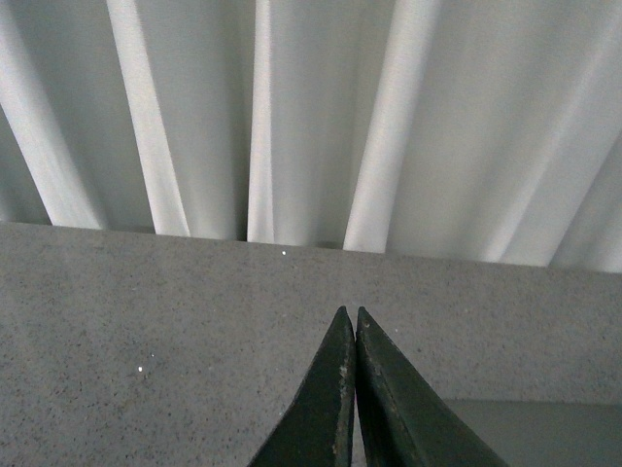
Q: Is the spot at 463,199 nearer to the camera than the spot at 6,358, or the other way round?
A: the spot at 6,358
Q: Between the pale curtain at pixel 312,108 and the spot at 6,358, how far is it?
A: 38.5 cm
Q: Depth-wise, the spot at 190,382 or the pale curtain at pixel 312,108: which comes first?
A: the spot at 190,382
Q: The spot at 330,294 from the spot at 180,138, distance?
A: 24.5 cm
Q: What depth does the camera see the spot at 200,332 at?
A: 39.3 cm
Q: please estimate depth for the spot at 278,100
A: 39.5 cm
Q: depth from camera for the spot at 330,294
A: 45.4 cm
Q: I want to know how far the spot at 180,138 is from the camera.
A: 42.9 cm
